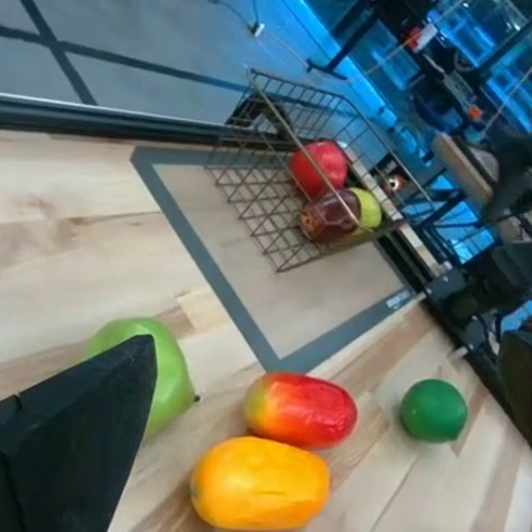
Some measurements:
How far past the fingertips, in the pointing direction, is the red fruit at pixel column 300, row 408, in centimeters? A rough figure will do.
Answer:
The forward offset of the red fruit at pixel column 300, row 408 from the gripper's fingertips along the gripper's pointing direction is 21 centimeters.
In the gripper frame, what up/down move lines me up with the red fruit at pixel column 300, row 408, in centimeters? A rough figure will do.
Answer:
In the gripper's own frame, the vertical correction needed to align with the red fruit at pixel column 300, row 408 is 17 centimeters down.
